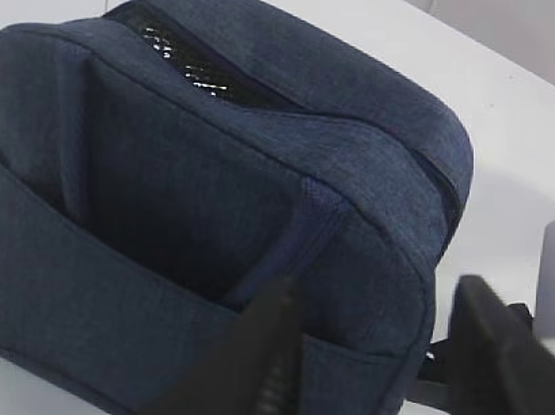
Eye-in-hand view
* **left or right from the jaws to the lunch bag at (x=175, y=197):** left
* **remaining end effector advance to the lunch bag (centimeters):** 14.5
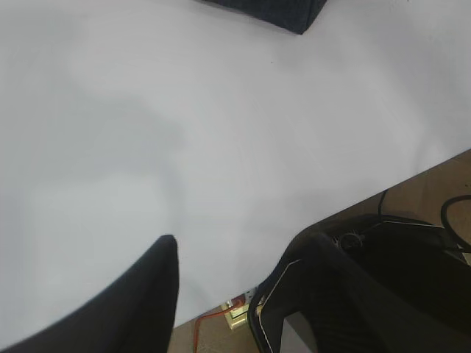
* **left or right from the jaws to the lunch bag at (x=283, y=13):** right
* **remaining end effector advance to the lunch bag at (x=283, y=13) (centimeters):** 26.1
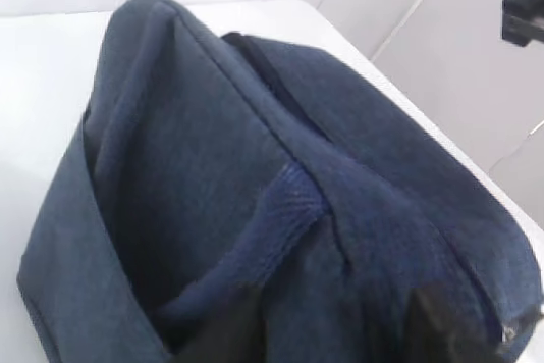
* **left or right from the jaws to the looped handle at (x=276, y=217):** left
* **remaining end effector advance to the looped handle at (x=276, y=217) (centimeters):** 1.7
